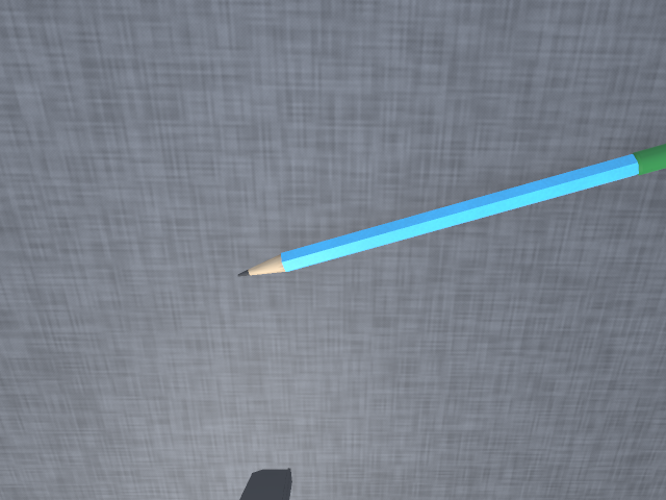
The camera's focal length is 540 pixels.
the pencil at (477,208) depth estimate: 16.0 cm
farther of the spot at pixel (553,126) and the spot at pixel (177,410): The spot at pixel (177,410)
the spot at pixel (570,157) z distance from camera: 15.8 cm
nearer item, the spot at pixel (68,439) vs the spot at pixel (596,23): The spot at pixel (596,23)
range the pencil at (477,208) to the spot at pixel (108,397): 15.0 cm
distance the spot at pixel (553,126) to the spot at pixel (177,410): 16.5 cm
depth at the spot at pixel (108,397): 20.4 cm
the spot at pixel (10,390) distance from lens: 20.4 cm
